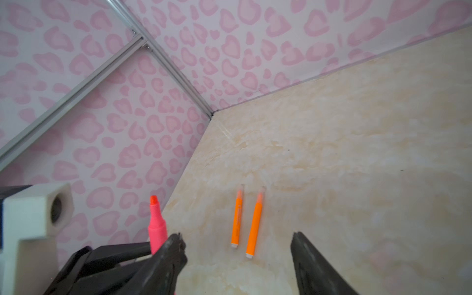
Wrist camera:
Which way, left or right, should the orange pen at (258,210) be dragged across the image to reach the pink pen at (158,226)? left
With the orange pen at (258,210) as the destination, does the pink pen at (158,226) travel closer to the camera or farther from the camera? farther
